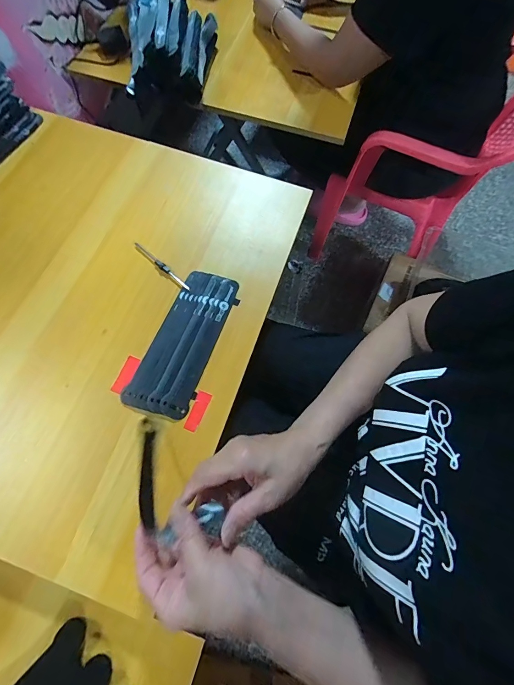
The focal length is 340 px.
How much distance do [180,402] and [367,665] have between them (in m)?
0.301

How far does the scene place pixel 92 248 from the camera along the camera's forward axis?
20.31 inches

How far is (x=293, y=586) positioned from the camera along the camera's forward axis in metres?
0.346

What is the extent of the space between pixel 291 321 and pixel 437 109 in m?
0.681

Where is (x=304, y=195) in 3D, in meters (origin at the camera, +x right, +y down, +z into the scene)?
(0.079, -0.250, 0.535)

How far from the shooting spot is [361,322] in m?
1.081

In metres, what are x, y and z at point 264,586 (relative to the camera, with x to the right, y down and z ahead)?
(0.007, 0.205, 0.320)

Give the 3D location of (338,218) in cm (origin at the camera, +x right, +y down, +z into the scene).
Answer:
(28.9, -45.7, 115.6)

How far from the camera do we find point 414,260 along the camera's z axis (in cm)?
96.1

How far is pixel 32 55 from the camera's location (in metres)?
0.612

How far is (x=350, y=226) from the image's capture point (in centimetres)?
117.1

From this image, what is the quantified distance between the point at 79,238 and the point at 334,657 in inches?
22.89

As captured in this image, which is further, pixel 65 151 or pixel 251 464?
pixel 65 151

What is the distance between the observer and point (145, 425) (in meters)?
0.418

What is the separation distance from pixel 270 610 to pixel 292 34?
90.6 centimetres

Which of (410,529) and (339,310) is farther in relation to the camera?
(339,310)

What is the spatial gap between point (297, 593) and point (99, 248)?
19.82 inches

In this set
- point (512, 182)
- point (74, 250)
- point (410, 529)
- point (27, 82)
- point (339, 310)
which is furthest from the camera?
point (512, 182)

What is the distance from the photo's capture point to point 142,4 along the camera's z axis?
0.609 m

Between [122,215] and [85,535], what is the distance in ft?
1.415

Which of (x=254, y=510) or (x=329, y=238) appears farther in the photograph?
(x=329, y=238)

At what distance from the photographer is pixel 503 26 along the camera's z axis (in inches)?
20.46

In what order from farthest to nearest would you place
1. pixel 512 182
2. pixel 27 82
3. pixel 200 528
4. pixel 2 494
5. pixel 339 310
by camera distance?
pixel 512 182
pixel 339 310
pixel 27 82
pixel 2 494
pixel 200 528
